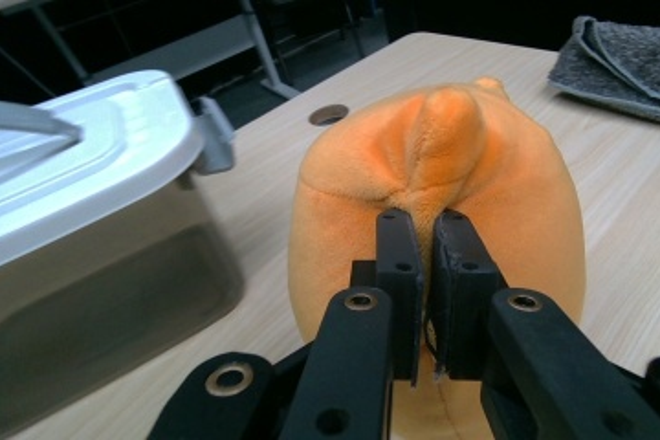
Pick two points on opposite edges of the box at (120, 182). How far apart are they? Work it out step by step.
True size ≈ 20.6 cm
Edges: (120, 77), (120, 374)
Size in the image = 374 - 77 = 297 px
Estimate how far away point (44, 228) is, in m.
0.174
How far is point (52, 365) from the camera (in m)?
0.232
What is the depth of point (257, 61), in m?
2.276
